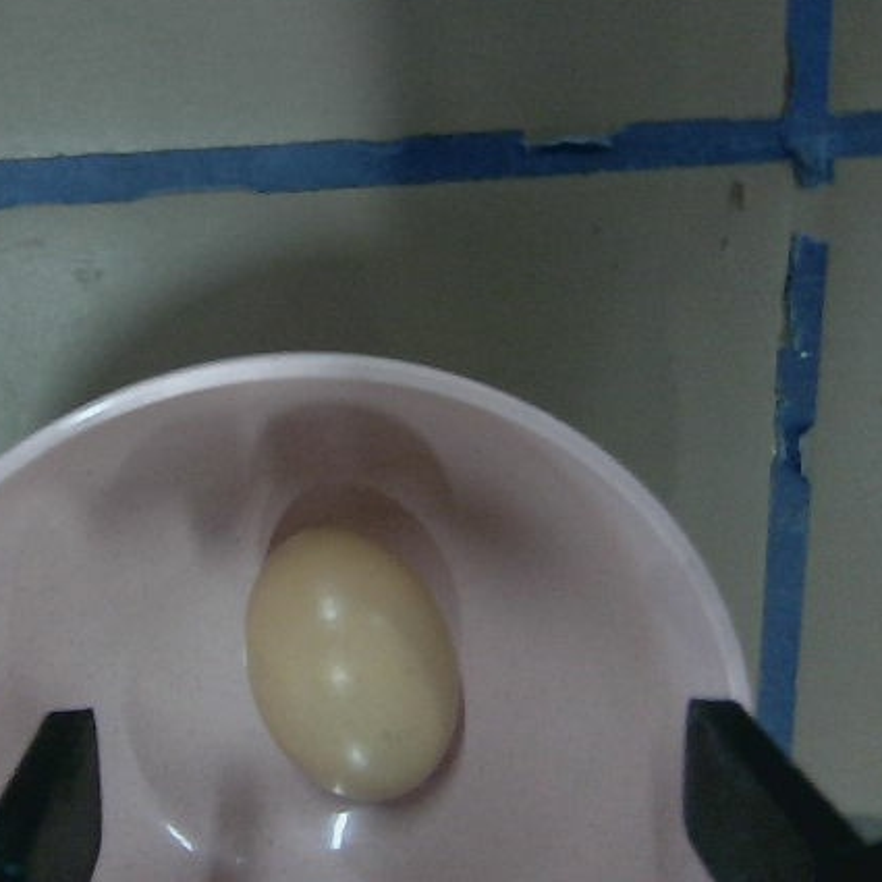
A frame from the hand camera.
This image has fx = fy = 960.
**Question:** Determine the left-right offset of the egg from the fingertips. Report lengths in mm.
**Answer:** Close to 4 millimeters left.

**Question:** left or right of the jaws: the pink bowl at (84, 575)
**Answer:** Left!

**Question:** How far does the hand have to reach forward to get level with the egg, in mm?
**Answer:** 30 millimeters along the approach axis.

**Question:** For this image, determine the depth of the pink bowl. Report lengths in mm.
**Answer:** I'd say 203 millimeters.

